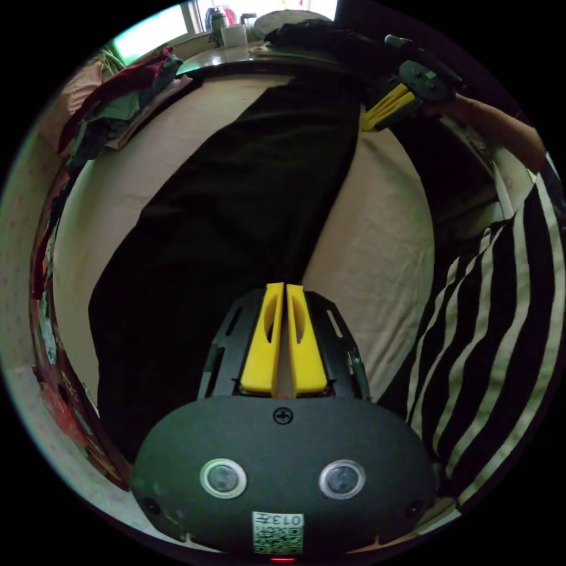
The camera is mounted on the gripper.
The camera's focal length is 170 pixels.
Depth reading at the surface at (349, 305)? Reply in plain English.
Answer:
20.7 cm from the camera.
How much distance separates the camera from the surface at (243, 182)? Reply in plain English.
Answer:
Its depth is about 19.8 cm.
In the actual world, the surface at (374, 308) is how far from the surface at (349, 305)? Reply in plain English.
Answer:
Looks like 4.0 cm.
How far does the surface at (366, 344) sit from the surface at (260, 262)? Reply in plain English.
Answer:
17.8 cm
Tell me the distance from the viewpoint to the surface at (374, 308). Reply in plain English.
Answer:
20.9 cm from the camera.
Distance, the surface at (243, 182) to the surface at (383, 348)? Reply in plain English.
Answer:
That's roughly 30.7 cm.
